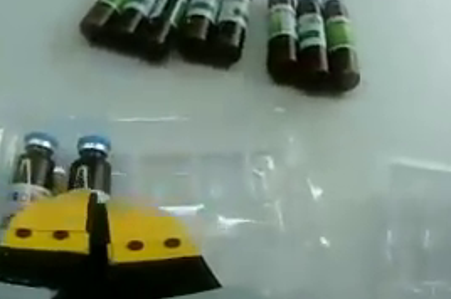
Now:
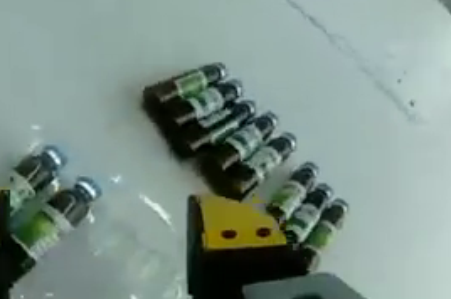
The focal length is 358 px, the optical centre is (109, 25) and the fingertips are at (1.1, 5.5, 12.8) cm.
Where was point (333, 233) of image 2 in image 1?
[345, 22]
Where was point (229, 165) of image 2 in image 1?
[206, 32]
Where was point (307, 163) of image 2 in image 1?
out of view
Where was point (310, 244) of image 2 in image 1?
[334, 45]
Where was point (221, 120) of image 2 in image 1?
[167, 2]
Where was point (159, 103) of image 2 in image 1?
[100, 28]
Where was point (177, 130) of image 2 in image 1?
[135, 37]
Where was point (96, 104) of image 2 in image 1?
[44, 65]
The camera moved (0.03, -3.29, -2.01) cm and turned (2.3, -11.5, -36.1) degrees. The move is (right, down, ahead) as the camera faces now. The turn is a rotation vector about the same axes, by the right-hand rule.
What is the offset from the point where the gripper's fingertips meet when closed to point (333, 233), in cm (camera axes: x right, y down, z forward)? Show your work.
Same point in image 1: (345, 22)
Lens distortion: too large to triangulate
Depth by eye ≈ 16.5 cm
Right of the camera ≈ 14.1 cm
Down from the camera ≈ 13.2 cm
From the fingertips = (right, down, depth) − fingertips = (14.1, 13.2, 16.5) − (1.1, 5.5, 12.8) = (13.0, 7.7, 3.7) cm
Would the fingertips close on that exact spot? no
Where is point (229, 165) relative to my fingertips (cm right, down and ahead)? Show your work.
Same point in image 1: (206, 32)
Lens distortion: too large to triangulate
Depth by eye ≈ 19.5 cm
Right of the camera ≈ 7.2 cm
Down from the camera ≈ 8.4 cm
From the fingertips = (right, down, depth) − fingertips = (7.2, 8.4, 19.5) − (1.1, 5.5, 12.8) = (6.1, 2.9, 6.7) cm
Would the fingertips close on that exact spot? no
